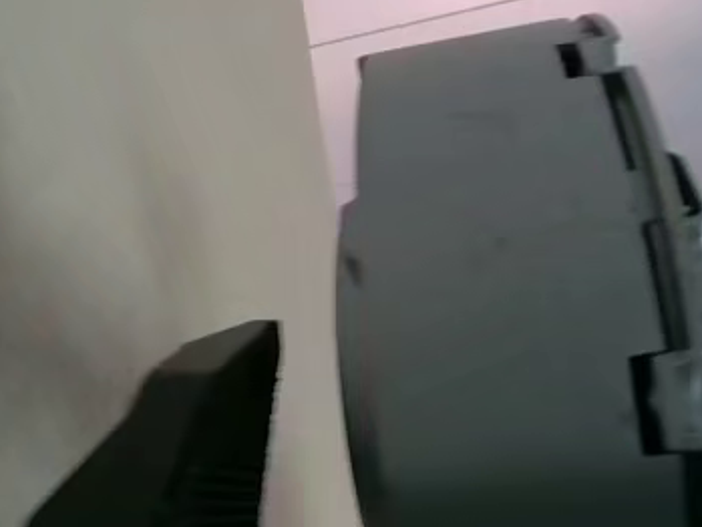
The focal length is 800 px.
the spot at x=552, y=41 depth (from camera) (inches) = 4.1
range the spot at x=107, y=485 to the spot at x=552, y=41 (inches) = 3.0
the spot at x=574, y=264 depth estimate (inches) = 3.1
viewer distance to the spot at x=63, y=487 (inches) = 2.8
